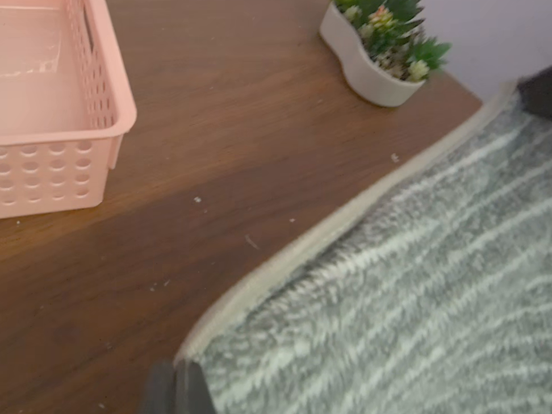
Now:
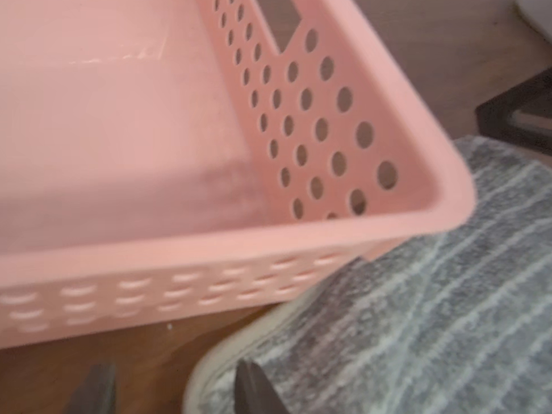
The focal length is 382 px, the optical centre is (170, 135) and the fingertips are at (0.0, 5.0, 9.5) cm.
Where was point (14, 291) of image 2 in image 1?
out of view
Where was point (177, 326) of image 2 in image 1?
[23, 222]
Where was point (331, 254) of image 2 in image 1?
[83, 146]
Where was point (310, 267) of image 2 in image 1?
[78, 157]
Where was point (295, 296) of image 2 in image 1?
[93, 203]
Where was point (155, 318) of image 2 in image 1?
[4, 210]
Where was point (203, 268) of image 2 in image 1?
[7, 148]
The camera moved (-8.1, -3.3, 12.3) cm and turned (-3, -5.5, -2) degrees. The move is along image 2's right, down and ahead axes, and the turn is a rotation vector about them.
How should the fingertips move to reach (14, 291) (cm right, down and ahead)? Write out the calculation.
Same point in image 1: out of view, so can't triangulate
Depth ≈ 8.9 cm
Right of the camera ≈ -3.6 cm
Down from the camera ≈ 3.4 cm
Offset = (right, down, depth) - fingertips = (-3.6, 3.4, 8.9) - (0.0, 5.0, 9.5) = (-3.6, -1.6, -0.6) cm
If I closed now, would that point be between the fingertips? no
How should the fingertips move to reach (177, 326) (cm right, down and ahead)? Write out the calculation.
Same point in image 1: (23, 222)
Lens distortion: small
With the camera's turn undone = (23, 222) rotated by (3, 5.5, 2) degrees = (62, 194)
Shift in y = 194 - 326 = -132 px
Pixels from centre = 194 - 135 = 59 px
Depth = (focal length * move down - pixels from centre * move ahead) / shift = (382 * (-3.3) - 59 * 12.3) / (-132) = (-1260.6 - 725.7) / (-132) = -1986.3 / (-132) = 15.0 cm
Right of the camera ≈ 0.3 cm
Down from the camera ≈ 7.0 cm
Offset = (right, down, depth) - fingertips = (0.3, 7.0, 15.0) - (0.0, 5.0, 9.5) = (0.3, 2.0, 5.5) cm
If I closed now, would that point be between the fingertips? no
